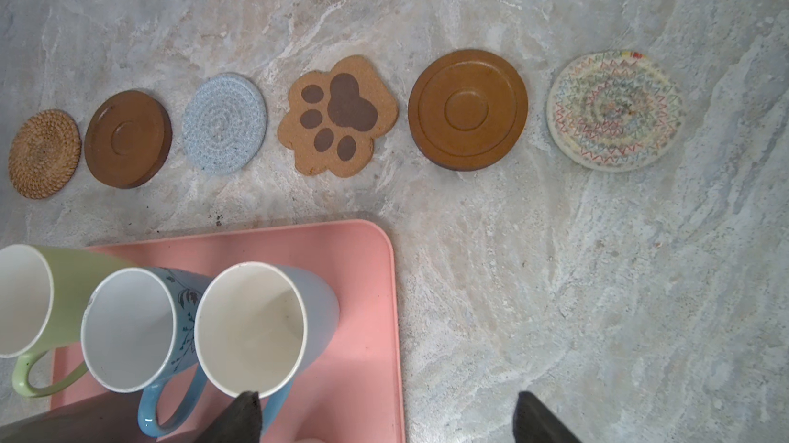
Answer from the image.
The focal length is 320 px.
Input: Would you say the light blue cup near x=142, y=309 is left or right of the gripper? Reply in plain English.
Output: To line up with the light blue cup near x=142, y=309, the gripper must shift left.
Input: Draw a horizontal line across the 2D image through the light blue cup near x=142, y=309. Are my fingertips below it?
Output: Yes.
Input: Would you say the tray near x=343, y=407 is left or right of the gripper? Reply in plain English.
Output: To line up with the tray near x=343, y=407, the gripper must shift left.
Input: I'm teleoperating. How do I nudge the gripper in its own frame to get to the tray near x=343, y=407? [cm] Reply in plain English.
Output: Using the gripper's own axes, the move from the fingertips to the tray near x=343, y=407 is 3.0 centimeters left, 18.6 centimeters down and 13.6 centimeters forward.
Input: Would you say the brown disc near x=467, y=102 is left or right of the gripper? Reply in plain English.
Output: To line up with the brown disc near x=467, y=102, the gripper must shift right.
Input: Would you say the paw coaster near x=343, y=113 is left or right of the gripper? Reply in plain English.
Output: To line up with the paw coaster near x=343, y=113, the gripper must shift left.
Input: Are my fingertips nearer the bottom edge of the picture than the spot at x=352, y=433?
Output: No.
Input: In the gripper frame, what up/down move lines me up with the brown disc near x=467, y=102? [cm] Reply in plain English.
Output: The up/down move of the end effector in its own frame that lines it up with the brown disc near x=467, y=102 is 4.8 centimeters up.
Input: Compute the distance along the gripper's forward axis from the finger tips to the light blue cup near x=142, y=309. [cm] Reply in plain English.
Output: Looking down the gripper's axis, the fingertips are behind the light blue cup near x=142, y=309 by 16.0 centimeters.
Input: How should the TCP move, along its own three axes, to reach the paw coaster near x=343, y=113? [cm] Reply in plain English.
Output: The TCP reaches the paw coaster near x=343, y=113 after a tool-frame translation of 3.3 centimeters left, 3.6 centimeters up and 28.6 centimeters forward.
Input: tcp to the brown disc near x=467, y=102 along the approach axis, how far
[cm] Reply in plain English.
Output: The fingertips would come level with the brown disc near x=467, y=102 after a forward move of 26.5 centimeters.
